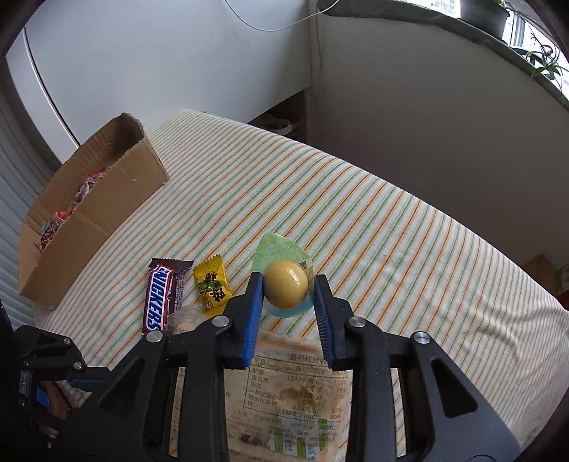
Input: Give the depth of the surface at (344, 360) relative to the camera.
Output: About 2.5 inches
Input: Please determine how far apart the surface at (452, 349) and the surface at (368, 179) are.
Output: About 6.6 inches
Input: From the camera, how far is the surface at (410, 170)?
Output: About 22.3 inches
Input: Where along the depth axis is the surface at (368, 179), counting from the camera?
Output: About 7.6 inches
